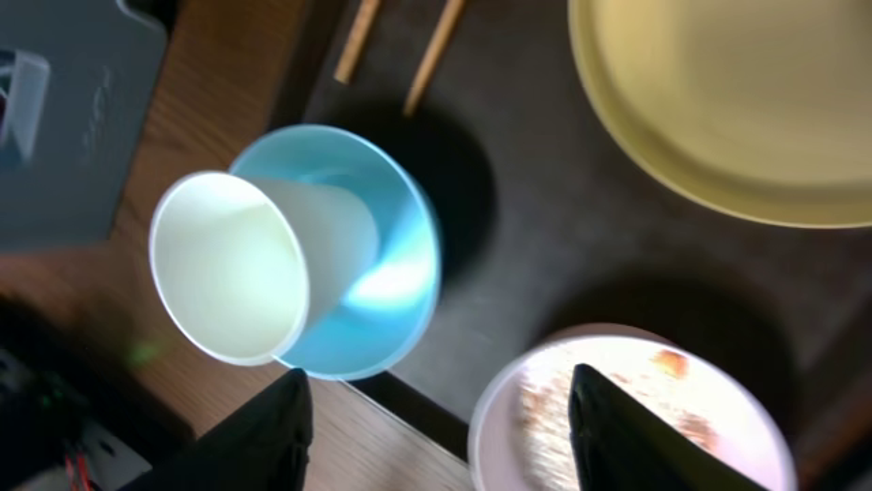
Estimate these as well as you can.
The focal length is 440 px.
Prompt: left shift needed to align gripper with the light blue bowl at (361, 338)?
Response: yes

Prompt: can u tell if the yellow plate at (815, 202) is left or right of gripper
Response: Going by the photo, right.

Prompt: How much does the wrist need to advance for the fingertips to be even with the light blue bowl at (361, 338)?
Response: About 0.118m, forward only.

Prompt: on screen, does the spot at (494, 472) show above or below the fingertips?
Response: In the camera image, the spot at (494, 472) is below the fingertips.

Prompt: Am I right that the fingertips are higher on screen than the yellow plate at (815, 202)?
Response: No.

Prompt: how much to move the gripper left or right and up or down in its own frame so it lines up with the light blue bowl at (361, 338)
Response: Move the gripper 0.038m to the left and 0.071m down.

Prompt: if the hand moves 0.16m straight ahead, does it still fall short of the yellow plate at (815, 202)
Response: no

